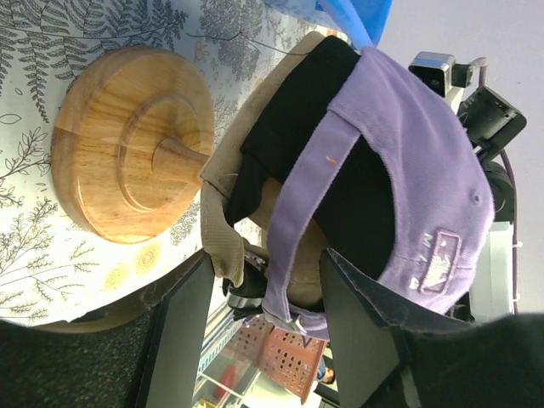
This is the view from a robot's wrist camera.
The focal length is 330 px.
Question: is the gripper on target to within 1 cm relative to the tan cap @ (219, 225)? Answer yes or no.
Answer: no

Question: does moving the wooden dome to the black cap @ (293, 127) mean bringing it closer to the camera or farther from the camera?
Answer: closer

Question: To reach the wooden dome, does the black cap @ (293, 127) need to go left or right, judging by the image?
Answer: left

